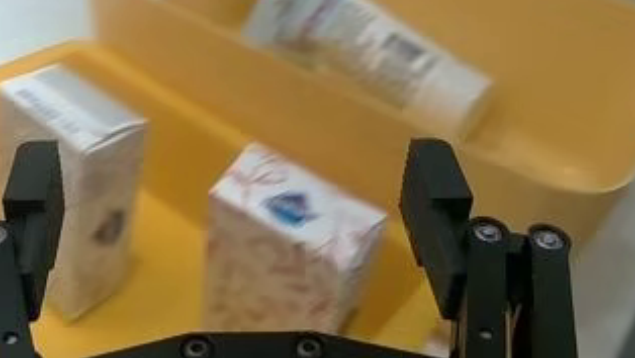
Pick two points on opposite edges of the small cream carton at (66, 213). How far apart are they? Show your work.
Actual size ≈ 11.1 cm
Edges: (62, 316), (72, 71)
Size in the image = √((72 - 62)² + (316 - 71)²) = 245 px
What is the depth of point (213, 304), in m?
0.341
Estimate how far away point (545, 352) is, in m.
0.136
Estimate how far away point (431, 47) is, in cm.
50.9
